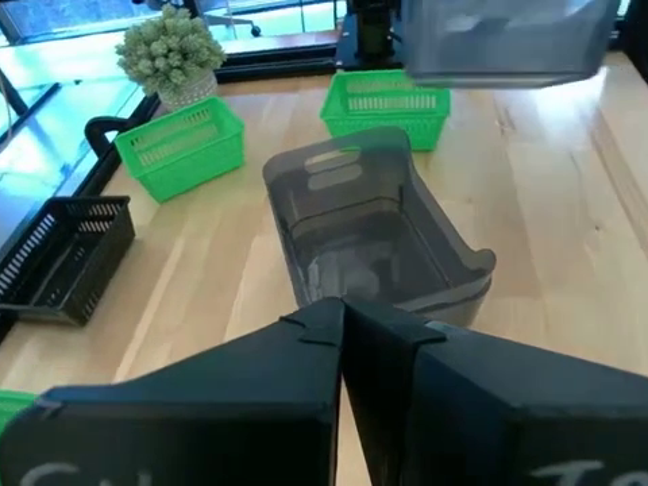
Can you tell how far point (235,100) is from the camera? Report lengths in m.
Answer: around 0.738 meters
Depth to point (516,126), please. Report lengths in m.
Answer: around 0.578 meters
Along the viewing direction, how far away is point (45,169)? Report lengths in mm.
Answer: around 2640 millimeters
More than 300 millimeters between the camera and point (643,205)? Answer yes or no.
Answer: yes
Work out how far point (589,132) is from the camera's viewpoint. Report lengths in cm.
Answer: around 54.8 centimeters
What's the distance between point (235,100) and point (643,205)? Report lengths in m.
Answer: around 0.586 meters
